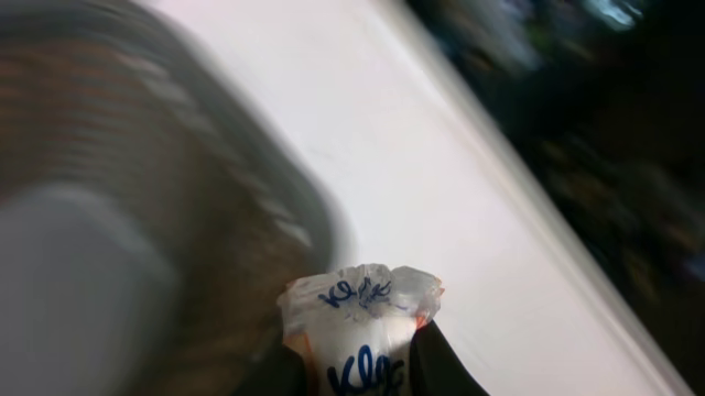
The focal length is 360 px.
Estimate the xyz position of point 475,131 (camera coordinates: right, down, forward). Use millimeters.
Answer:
(146, -82, 436)

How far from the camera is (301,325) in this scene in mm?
77

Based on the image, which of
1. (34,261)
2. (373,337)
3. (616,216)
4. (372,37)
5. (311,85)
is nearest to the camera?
(373,337)

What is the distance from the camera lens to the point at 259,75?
376 mm

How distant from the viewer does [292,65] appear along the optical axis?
0.391 metres

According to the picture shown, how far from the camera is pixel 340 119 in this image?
0.389m

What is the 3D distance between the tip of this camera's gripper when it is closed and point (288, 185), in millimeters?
245

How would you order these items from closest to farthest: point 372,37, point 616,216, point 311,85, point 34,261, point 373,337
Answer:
point 373,337
point 34,261
point 311,85
point 372,37
point 616,216

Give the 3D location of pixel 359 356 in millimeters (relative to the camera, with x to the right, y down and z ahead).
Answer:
(1, 30, 68)

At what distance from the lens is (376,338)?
0.070 metres

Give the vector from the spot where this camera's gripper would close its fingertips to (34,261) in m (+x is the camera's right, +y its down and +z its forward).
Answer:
(-0.269, 0.019, 0.202)

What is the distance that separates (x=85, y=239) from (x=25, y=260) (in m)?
0.043

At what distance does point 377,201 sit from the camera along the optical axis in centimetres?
37.4

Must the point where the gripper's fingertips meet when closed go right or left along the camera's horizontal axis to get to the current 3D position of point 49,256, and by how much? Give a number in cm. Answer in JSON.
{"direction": "left", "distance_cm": 26.0}

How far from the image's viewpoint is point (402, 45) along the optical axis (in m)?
0.437

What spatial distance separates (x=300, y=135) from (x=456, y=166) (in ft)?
0.597

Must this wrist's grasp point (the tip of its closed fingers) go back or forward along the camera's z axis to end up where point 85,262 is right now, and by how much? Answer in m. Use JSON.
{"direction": "forward", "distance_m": 0.214}

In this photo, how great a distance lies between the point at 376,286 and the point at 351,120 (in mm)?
328

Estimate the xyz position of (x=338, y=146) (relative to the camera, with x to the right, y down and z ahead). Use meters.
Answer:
(-0.017, -0.055, 0.379)

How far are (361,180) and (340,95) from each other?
10.2cm

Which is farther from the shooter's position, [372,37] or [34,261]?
[372,37]

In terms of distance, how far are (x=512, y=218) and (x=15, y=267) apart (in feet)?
1.578

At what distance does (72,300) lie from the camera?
0.300 metres

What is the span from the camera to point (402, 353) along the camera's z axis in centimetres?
7.4

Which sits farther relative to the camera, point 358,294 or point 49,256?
point 49,256

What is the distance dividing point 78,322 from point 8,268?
2.77 inches

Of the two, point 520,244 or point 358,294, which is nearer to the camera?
point 358,294
